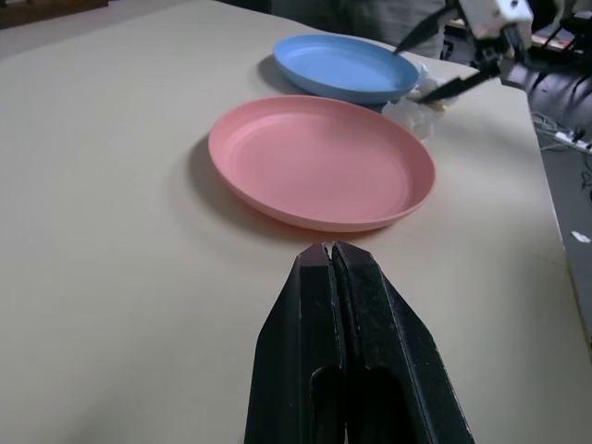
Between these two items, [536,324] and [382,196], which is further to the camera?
[382,196]

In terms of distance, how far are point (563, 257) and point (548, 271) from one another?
3.0 centimetres

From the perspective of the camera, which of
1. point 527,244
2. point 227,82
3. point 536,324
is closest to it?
point 536,324

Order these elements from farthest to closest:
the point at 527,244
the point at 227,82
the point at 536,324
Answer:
the point at 227,82 → the point at 527,244 → the point at 536,324

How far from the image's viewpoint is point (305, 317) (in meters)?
0.065

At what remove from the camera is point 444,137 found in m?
0.401

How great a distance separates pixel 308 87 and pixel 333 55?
0.163 m

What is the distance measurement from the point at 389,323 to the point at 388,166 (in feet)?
0.947

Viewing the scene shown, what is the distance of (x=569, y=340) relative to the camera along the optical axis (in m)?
0.227

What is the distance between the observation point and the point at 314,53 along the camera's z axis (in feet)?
1.749

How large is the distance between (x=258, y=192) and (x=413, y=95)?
268 millimetres

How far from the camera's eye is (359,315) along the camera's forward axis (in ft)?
0.214

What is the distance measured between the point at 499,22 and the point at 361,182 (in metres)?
0.172

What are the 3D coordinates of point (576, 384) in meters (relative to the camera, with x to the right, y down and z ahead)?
(0.158, 0.091, 0.206)

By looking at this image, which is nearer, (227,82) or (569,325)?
(569,325)

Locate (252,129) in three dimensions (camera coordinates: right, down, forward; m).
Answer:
(-0.042, -0.088, 0.339)

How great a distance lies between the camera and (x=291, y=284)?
0.075 meters

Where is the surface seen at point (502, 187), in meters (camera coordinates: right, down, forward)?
(0.194, -0.035, 0.345)

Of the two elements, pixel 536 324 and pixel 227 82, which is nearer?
pixel 536 324

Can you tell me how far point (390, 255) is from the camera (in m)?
0.256

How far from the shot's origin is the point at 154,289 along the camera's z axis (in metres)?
0.209

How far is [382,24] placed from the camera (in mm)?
781

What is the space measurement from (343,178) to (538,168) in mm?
227
